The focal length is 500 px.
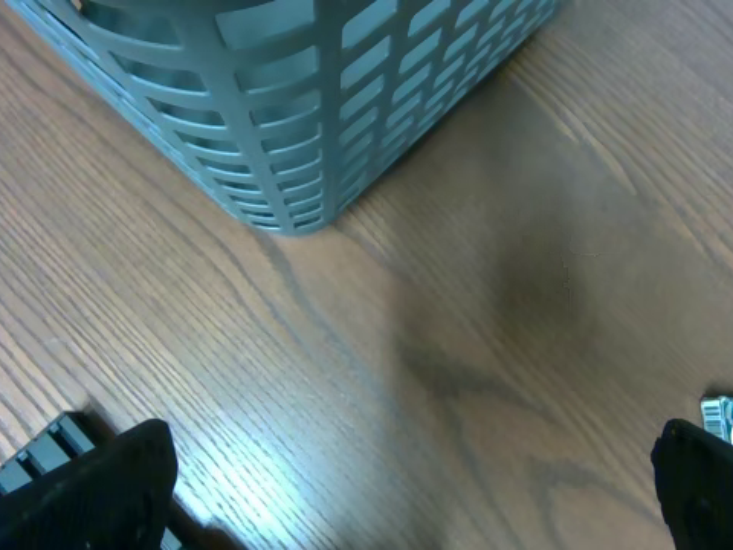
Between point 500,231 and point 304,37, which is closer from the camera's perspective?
point 304,37

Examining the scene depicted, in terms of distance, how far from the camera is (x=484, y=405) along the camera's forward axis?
1.078 feet

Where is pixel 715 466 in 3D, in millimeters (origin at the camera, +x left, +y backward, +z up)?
(-55, -72, -30)

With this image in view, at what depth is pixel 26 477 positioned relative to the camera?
0.982 feet

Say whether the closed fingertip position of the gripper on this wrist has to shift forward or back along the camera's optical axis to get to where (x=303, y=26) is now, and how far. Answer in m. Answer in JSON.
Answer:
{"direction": "forward", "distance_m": 0.054}

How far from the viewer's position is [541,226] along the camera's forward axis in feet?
1.195

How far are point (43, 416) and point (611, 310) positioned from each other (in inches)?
15.11

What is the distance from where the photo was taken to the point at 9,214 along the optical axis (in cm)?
35.7

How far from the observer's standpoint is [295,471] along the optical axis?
316 mm

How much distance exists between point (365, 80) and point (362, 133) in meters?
0.052

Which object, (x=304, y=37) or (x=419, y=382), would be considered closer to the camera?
(x=304, y=37)

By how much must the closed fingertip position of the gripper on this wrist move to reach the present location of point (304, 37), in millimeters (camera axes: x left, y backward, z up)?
(26, -59, 107)

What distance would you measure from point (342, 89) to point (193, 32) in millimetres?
63

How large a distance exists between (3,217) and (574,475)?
42.1 centimetres

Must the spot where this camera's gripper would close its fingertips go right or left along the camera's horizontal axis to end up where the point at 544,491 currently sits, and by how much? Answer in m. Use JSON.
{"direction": "right", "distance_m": 0.109}

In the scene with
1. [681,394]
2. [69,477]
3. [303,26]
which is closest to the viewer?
[69,477]

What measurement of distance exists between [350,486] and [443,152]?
0.247 meters

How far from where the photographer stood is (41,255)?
0.350m

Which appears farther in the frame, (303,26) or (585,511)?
(585,511)

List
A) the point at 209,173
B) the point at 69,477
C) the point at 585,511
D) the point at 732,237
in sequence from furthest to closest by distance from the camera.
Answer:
the point at 732,237, the point at 585,511, the point at 209,173, the point at 69,477

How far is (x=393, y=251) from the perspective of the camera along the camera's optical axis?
357 mm

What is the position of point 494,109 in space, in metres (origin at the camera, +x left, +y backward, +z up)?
(-0.103, -0.390, 0.133)

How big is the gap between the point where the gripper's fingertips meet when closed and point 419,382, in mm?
242

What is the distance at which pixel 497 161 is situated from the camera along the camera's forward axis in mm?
378

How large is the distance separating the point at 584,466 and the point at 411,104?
25.7 centimetres

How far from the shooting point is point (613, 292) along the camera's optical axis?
35.1cm

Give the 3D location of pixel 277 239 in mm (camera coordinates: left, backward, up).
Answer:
(62, -357, 25)
